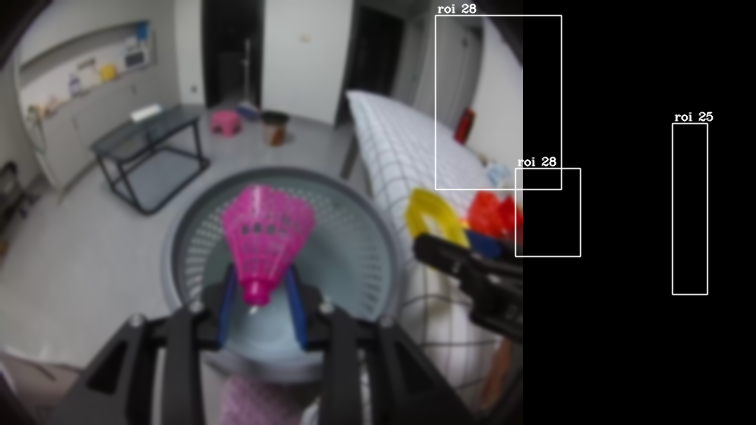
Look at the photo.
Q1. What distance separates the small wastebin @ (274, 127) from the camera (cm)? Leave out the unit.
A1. 157.6

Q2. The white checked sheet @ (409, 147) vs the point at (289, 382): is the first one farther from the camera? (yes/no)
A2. yes

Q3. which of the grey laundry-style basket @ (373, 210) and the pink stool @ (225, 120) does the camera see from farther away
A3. pink stool

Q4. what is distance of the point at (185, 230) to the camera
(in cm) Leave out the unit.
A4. 21.8

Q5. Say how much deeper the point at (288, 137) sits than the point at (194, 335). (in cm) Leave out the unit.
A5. 180.4

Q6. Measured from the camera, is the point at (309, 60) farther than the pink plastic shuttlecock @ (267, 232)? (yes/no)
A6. yes

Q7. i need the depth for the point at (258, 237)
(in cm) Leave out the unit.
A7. 11.7

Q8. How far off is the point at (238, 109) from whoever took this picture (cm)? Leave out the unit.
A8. 194.6

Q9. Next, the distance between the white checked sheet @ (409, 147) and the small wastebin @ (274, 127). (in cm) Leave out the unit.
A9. 140.7

